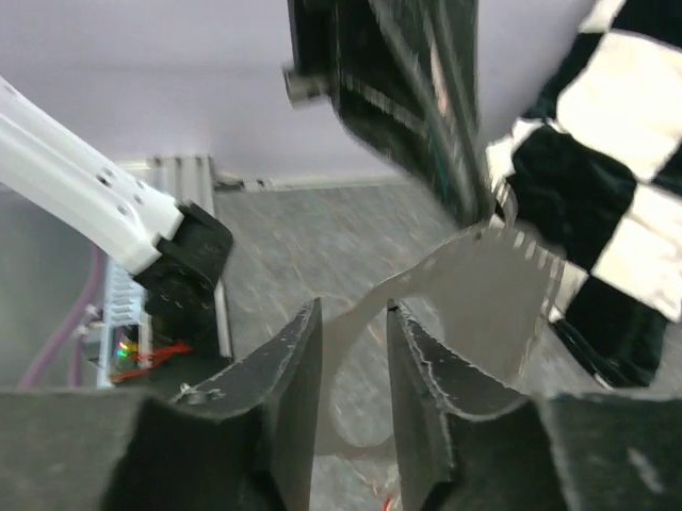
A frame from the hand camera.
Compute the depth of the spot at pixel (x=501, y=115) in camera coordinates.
approximately 80 cm
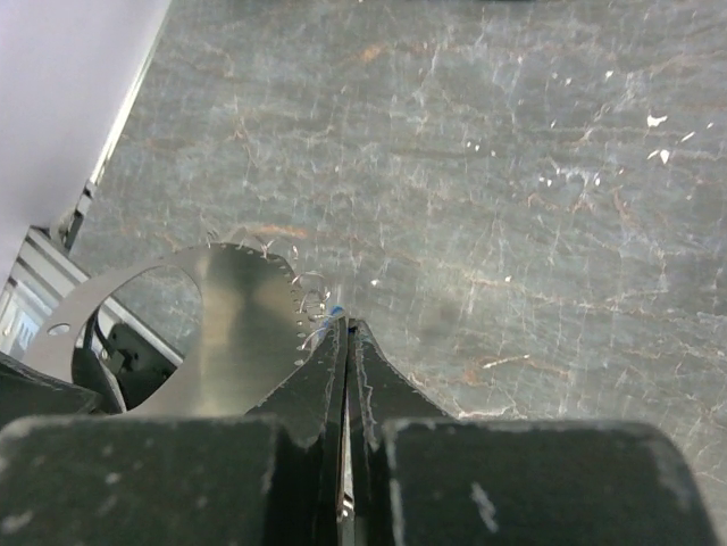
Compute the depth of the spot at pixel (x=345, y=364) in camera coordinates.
approximately 11 cm
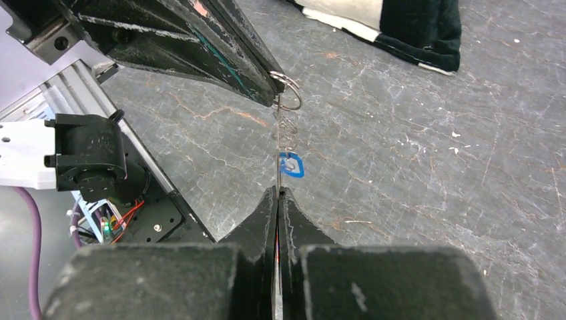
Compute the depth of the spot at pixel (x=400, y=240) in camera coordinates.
approximately 37 cm
